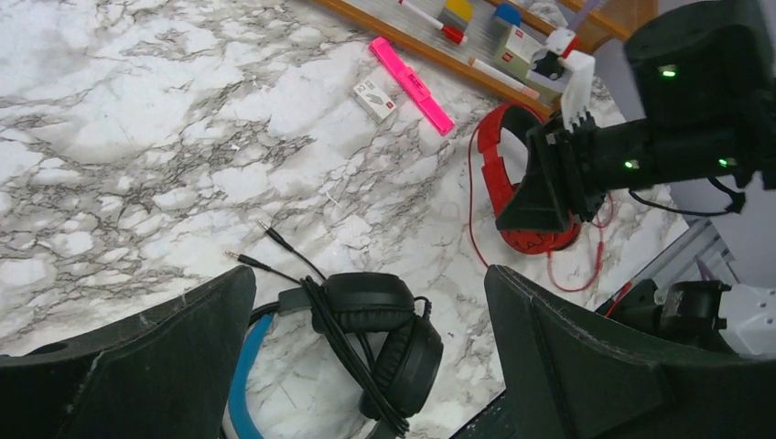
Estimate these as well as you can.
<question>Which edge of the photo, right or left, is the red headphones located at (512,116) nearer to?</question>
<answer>right</answer>
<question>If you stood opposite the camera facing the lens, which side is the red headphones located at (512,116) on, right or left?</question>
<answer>left</answer>
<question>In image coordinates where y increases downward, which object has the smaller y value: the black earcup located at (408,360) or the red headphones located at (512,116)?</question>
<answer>the red headphones</answer>
